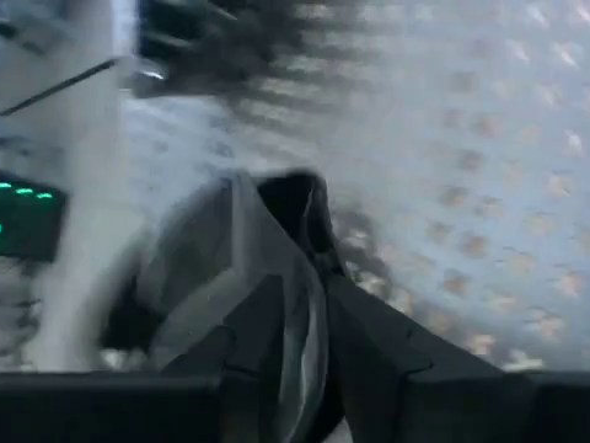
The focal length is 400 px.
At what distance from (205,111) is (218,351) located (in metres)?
0.160

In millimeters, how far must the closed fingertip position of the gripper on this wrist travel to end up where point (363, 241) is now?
32

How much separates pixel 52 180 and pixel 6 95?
1.383m

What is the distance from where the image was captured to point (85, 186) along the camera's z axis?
7.588 feet

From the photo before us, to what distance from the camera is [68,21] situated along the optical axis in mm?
3036

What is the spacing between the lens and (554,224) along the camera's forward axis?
0.102 metres

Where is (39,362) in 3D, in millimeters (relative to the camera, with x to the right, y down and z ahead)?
(-1462, 808, 2164)

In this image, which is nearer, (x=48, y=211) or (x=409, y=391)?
(x=409, y=391)

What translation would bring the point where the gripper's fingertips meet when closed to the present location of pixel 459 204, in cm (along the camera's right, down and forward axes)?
(4.4, -2.5, 0.7)

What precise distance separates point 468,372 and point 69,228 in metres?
2.644

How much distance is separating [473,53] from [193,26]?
0.440 feet

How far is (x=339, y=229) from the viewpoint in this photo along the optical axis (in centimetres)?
13.9

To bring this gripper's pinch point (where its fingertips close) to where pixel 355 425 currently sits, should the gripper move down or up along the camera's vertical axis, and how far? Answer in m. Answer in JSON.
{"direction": "down", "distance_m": 0.022}

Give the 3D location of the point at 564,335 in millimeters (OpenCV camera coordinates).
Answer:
(63, 27, 96)

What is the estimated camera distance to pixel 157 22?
187mm

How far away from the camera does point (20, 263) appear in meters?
2.387

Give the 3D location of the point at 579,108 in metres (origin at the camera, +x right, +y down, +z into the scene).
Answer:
(0.072, -0.029, 0.106)

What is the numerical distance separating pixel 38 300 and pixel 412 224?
2.768 m

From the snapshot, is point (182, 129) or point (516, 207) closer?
point (516, 207)

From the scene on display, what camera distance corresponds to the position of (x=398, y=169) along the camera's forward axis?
5.14 inches

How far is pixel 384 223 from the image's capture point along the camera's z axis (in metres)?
0.129

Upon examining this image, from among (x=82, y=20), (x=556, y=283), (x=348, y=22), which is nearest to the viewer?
(x=556, y=283)

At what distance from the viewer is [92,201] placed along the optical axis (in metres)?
2.228

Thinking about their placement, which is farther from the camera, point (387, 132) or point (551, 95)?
point (387, 132)

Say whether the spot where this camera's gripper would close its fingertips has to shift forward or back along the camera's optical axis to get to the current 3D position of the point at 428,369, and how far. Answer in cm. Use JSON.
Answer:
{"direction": "back", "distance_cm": 5.0}

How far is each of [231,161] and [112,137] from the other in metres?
2.367

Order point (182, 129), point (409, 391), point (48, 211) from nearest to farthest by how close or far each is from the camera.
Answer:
point (409, 391) → point (182, 129) → point (48, 211)
